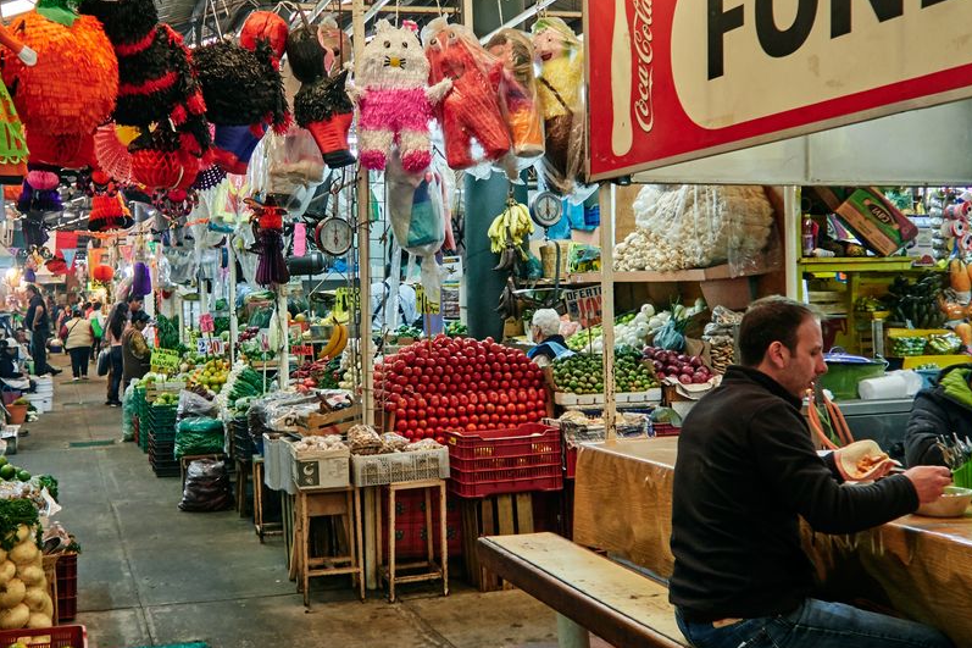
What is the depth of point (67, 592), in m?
5.777
